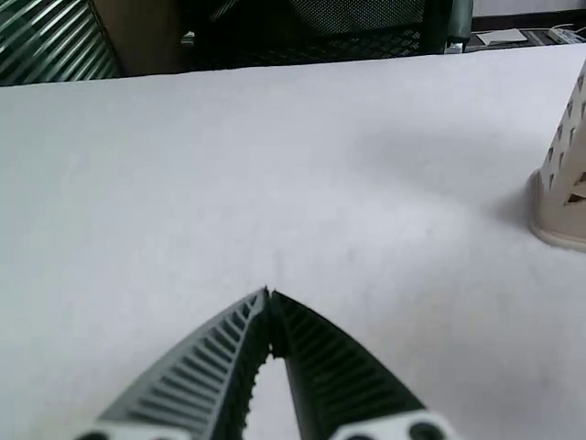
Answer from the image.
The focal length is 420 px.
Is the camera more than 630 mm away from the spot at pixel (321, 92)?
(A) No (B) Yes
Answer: A
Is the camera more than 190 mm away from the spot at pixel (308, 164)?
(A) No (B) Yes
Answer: B
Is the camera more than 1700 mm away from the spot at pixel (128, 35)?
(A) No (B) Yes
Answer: A
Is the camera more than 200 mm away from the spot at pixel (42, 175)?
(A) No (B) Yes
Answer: B
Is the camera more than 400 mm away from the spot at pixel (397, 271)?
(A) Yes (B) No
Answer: B
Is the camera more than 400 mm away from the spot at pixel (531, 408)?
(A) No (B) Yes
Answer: A
